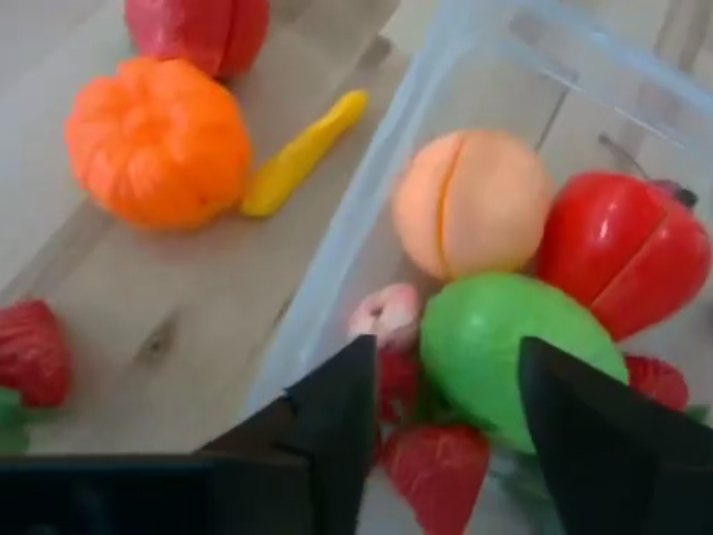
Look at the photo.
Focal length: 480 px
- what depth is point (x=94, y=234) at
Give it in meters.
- 0.169 m
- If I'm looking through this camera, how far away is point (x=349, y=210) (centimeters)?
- 18.6 cm
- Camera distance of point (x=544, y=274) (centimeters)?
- 15.7 cm
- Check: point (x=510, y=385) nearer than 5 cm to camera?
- No
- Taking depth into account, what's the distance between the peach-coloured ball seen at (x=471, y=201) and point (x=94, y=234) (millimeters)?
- 125 mm
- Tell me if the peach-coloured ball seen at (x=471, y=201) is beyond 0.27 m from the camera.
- No
